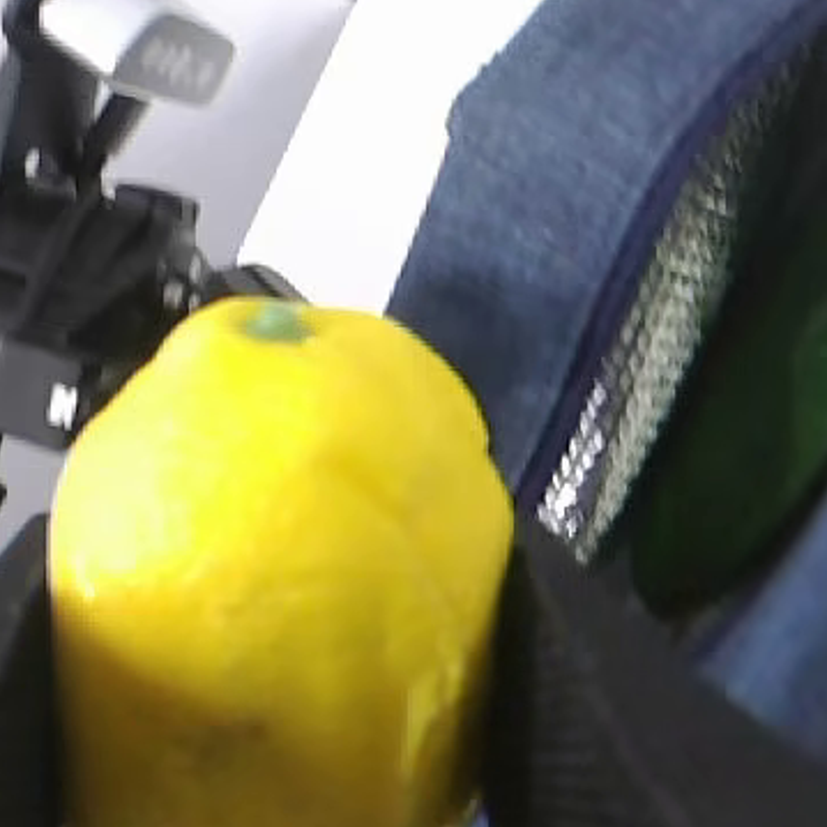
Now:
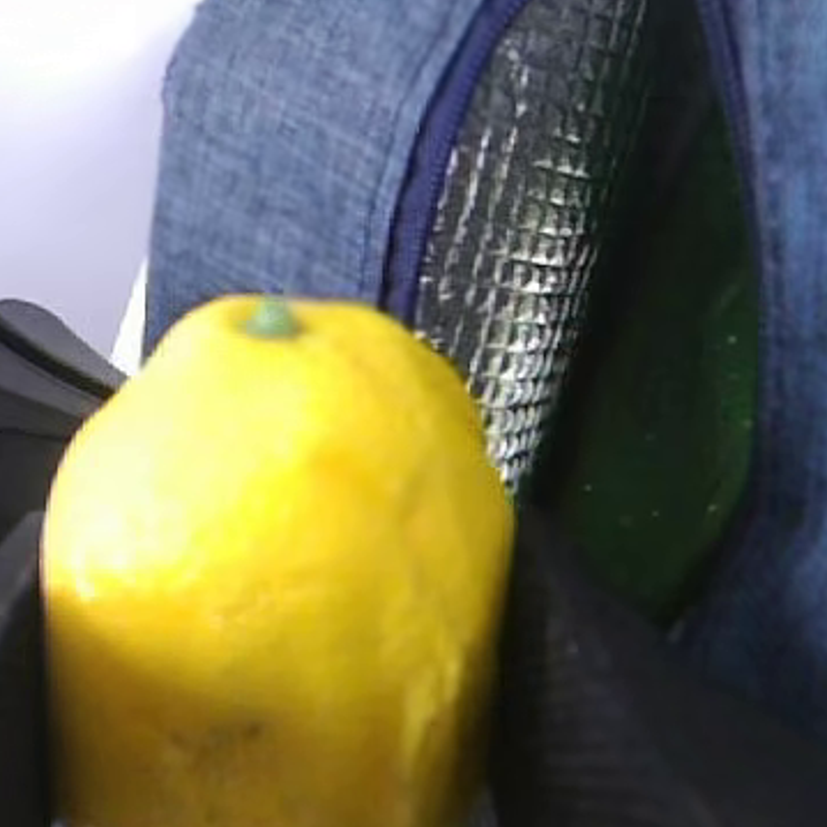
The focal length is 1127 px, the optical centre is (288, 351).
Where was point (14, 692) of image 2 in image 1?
on the gripper
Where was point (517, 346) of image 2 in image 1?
[669, 335]
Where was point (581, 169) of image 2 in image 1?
[732, 206]
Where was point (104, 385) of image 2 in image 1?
hidden
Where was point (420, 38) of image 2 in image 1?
[666, 110]
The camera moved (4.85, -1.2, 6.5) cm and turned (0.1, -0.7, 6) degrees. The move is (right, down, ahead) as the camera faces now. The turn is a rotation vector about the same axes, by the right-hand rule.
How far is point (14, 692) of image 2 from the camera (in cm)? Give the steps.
Same point in image 1: it moves with the camera, so can't triangulate
Depth ≈ 9.6 cm
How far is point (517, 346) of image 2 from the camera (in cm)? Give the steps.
Same point in image 1: (669, 335)
Lens distortion: small
Without the rotation = (669, 335) rotated by (-0.1, 0.7, -6) degrees = (681, 296)
Shift in x = 681 − 517 = 164 px
Pixels from centre = 681 − 288 = 393 px
Depth = (focal length × move right − pixels from centre × move ahead) ÷ shift = (1127 × 4.85 − 393 × 6.5) ÷ 164 = (5465.95 − 2554.5) ÷ 164 = 2911.45 ÷ 164 = 17.8 cm
